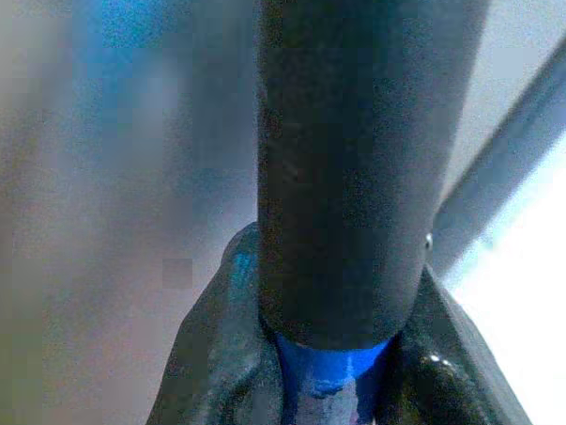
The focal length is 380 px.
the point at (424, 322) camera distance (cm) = 6.2
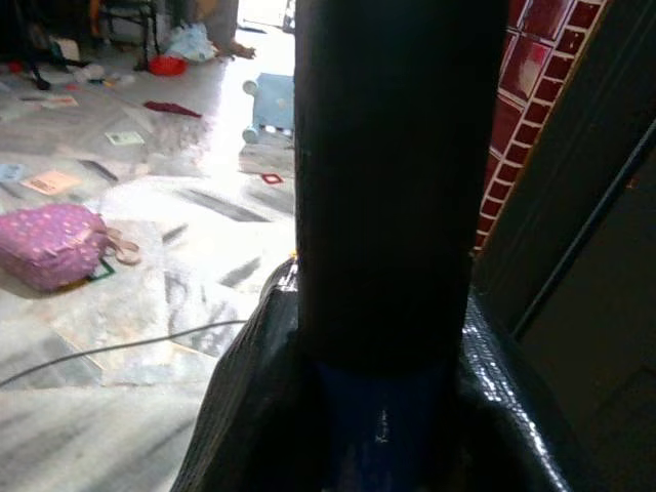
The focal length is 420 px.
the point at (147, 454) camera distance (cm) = 80.8
